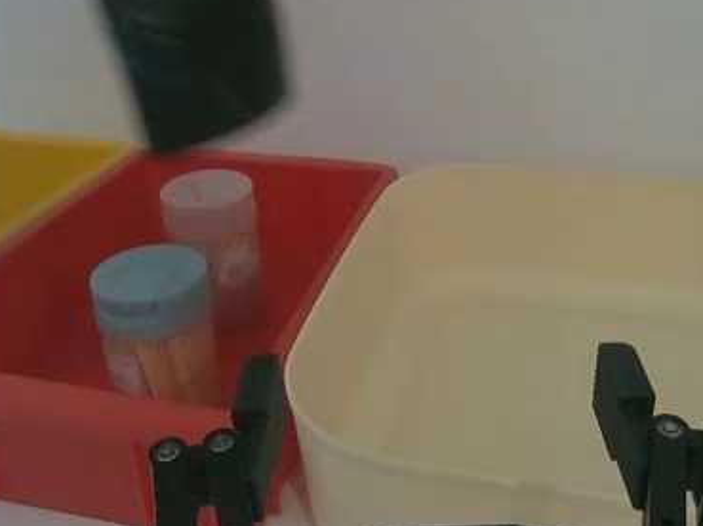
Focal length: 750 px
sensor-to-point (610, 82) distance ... 45.9 cm
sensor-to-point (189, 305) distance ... 32.8 cm
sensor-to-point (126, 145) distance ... 51.9 cm
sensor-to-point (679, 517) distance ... 13.0 cm
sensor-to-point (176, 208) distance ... 40.2 cm
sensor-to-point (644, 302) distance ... 43.5 cm
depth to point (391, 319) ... 42.8 cm
